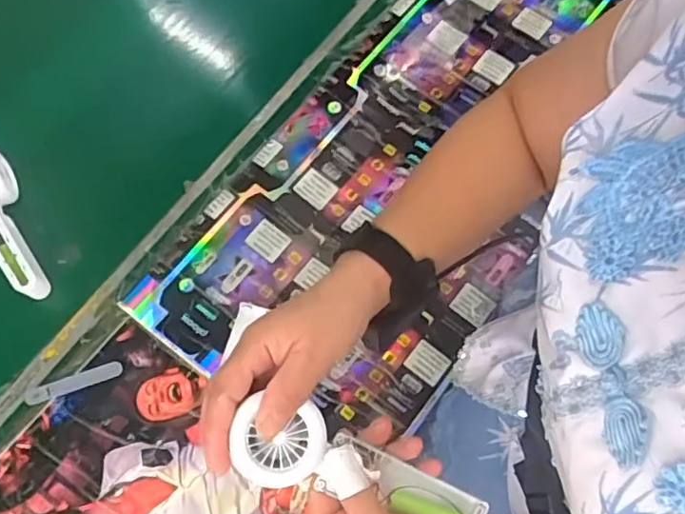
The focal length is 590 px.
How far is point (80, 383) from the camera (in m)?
0.59
